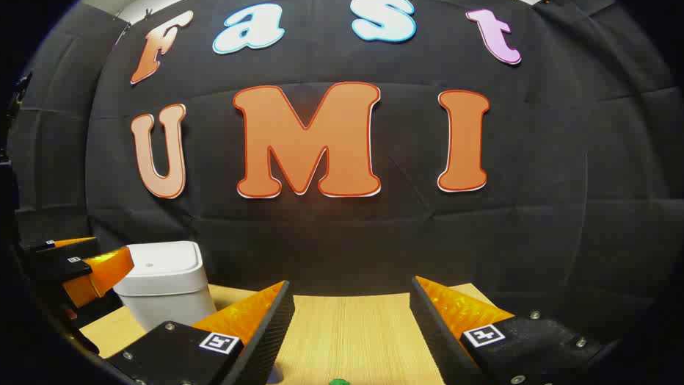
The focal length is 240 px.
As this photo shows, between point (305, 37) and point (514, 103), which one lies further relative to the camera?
point (514, 103)

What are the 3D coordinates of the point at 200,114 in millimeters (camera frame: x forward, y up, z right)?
(573, 256, -422)

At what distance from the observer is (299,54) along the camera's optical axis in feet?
1.886

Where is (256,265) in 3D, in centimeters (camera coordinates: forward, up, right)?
(69.6, -27.2, -27.6)

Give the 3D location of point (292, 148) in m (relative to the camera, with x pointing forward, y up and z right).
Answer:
(0.619, 0.134, -0.135)

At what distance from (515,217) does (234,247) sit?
1.048 metres

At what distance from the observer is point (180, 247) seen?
468mm

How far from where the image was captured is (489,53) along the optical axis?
63.5cm

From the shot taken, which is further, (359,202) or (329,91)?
(359,202)

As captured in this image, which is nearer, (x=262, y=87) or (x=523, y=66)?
(x=262, y=87)

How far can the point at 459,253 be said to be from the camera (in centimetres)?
75.9

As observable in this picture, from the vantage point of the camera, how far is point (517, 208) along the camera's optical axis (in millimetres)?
755

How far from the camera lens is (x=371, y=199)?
0.684 metres

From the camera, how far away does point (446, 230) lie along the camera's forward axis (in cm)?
73.3

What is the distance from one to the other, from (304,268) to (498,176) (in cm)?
77.0

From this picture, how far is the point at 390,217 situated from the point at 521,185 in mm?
584

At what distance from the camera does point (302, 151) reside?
2.047 ft

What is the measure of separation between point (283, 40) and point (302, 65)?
13.1cm

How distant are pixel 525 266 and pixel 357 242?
823mm

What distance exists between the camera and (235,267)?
0.692 metres

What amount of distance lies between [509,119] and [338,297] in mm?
984
